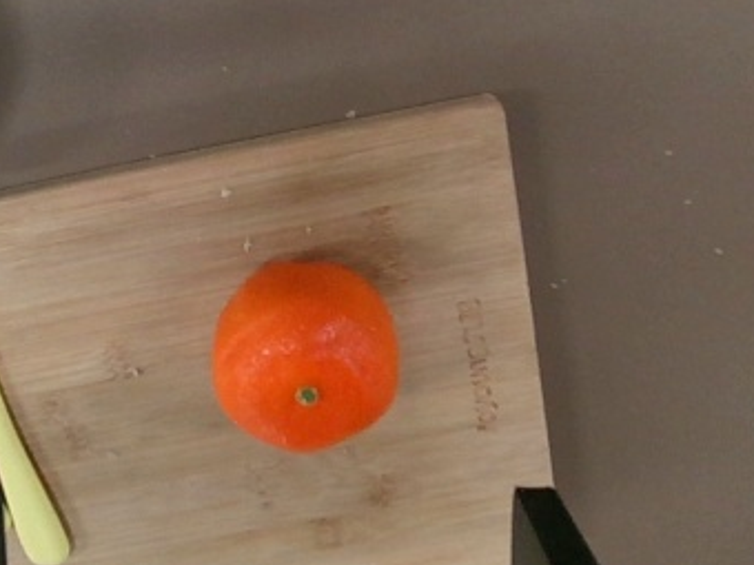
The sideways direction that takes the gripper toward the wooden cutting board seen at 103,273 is left.
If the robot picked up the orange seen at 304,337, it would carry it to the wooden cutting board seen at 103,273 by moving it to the left in the frame.
